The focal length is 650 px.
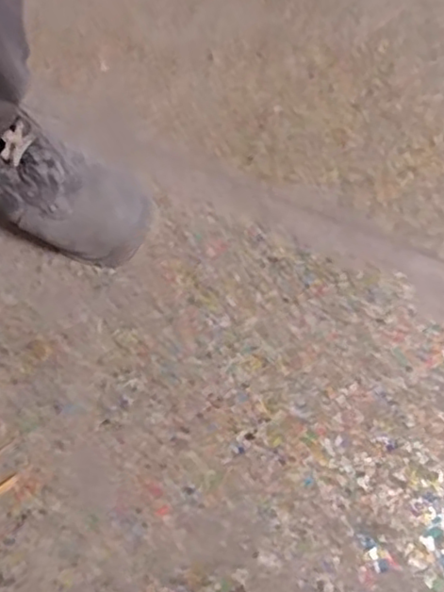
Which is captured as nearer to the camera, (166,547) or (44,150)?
(166,547)

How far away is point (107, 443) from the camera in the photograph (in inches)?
25.35

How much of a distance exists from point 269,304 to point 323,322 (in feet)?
0.211

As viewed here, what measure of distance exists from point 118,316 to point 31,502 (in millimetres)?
217

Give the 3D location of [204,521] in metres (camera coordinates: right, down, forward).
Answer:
(-0.017, 0.217, 0.608)

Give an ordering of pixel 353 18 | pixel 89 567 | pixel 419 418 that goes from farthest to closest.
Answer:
1. pixel 353 18
2. pixel 419 418
3. pixel 89 567

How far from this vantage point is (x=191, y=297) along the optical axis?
28.72 inches

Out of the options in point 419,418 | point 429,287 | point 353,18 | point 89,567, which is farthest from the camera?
point 353,18

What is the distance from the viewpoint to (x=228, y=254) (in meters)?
0.758

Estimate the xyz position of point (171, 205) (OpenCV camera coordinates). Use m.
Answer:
(-0.062, -0.108, 0.794)

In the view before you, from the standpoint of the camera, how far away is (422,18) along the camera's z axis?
0.926m

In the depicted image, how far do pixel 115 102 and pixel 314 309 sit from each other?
393 millimetres

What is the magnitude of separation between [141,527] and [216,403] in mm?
144

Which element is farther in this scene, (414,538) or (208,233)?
(208,233)

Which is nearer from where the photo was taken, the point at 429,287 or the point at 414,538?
the point at 414,538

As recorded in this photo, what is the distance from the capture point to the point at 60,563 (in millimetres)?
590

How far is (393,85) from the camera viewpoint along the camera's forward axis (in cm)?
88.1

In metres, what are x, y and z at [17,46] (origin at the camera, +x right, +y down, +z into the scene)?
(-0.194, -0.235, 0.631)

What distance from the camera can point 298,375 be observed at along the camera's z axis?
2.250 feet

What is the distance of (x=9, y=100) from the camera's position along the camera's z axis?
65.5cm

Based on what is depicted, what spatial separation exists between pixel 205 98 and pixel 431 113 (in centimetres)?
29.4

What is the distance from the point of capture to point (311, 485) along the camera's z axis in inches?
24.77

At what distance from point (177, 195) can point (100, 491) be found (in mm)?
366
